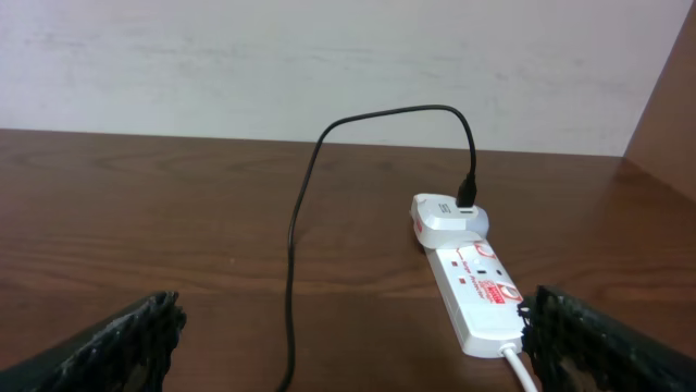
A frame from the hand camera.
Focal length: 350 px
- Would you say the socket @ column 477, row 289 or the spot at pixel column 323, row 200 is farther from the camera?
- The spot at pixel column 323, row 200.
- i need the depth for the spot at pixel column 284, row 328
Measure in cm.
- 28.6 centimetres.
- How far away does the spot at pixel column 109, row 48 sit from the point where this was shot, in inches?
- 20.8 inches.
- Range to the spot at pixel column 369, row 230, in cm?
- 40.6 centimetres.
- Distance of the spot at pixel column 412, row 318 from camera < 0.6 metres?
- Yes.
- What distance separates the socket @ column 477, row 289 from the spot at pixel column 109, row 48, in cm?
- 60.3 centimetres.
